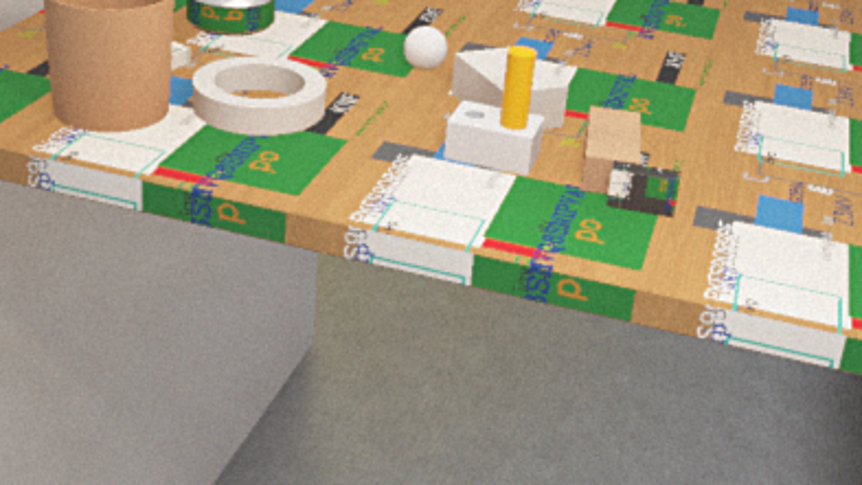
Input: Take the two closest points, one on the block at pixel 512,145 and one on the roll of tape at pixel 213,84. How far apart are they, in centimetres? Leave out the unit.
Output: 11.5
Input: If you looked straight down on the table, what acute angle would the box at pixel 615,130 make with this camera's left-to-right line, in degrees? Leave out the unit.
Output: 82
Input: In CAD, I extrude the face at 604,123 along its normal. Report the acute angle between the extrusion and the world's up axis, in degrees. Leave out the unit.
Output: 0
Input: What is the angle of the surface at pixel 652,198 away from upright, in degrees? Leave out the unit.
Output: 0
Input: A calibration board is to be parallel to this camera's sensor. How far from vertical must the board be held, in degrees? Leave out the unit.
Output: 29
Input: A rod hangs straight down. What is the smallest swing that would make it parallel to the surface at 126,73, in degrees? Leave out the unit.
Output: 3
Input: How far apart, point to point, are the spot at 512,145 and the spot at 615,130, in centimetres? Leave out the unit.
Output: 8.8
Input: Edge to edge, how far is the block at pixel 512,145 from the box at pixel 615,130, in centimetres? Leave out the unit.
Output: 3.6
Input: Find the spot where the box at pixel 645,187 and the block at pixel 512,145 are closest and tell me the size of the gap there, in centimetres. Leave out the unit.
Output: 6.7
